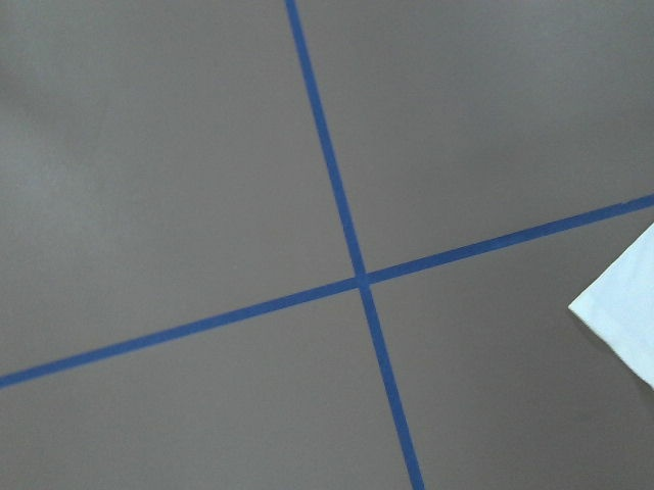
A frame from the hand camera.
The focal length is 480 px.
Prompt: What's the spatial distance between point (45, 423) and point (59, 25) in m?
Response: ~0.374 metres

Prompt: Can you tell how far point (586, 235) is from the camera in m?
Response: ~0.403 metres

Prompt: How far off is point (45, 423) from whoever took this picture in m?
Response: ~0.412 metres

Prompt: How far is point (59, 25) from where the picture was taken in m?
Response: ~0.461 metres

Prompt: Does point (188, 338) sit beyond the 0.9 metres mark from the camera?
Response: No

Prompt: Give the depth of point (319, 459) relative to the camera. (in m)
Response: ~0.394 metres

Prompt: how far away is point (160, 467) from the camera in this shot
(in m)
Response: ~0.401 metres

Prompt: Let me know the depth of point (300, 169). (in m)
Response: ~0.427 metres

